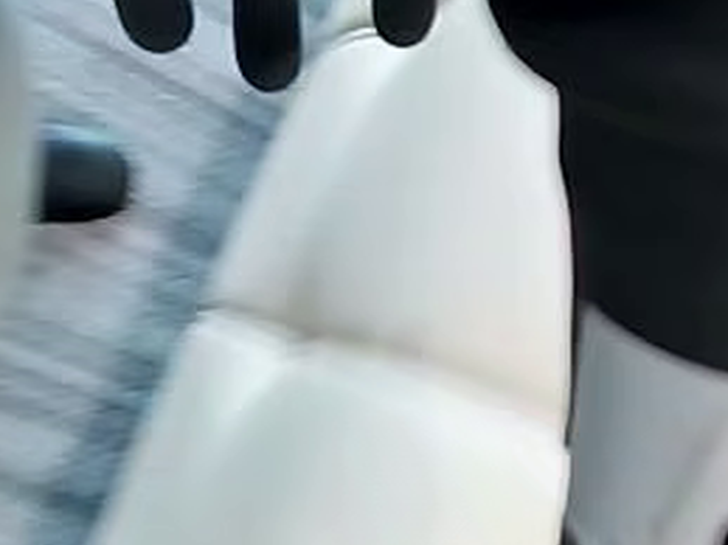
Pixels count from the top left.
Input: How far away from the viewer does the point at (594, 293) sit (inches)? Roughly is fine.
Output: Around 3 in.
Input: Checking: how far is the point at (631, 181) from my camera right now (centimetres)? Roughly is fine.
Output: Approximately 7 cm.
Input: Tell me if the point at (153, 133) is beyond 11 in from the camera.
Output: Yes.
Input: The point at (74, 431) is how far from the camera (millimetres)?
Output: 593 mm.
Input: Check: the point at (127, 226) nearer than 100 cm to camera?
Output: Yes.
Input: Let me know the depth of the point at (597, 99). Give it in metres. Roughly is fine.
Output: 0.06 m or so.
